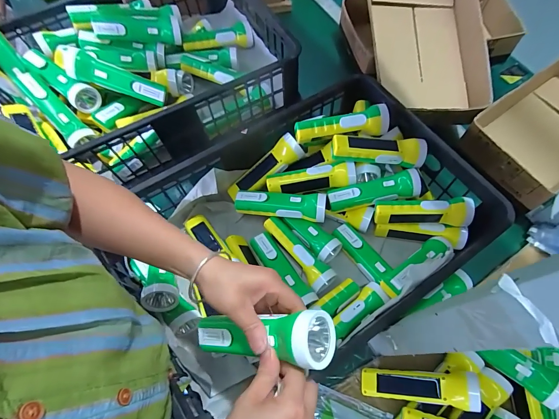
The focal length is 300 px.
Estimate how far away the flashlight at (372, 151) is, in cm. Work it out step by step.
Edges: (331, 148), (427, 152)
Actual size ≈ 17.6 cm
Size in the image = √((427 - 331)² + (152 - 148)²) = 96 px
Depth = focal length × actual size / size in the image = 300 × 17.6 / 96 = 55.0 cm
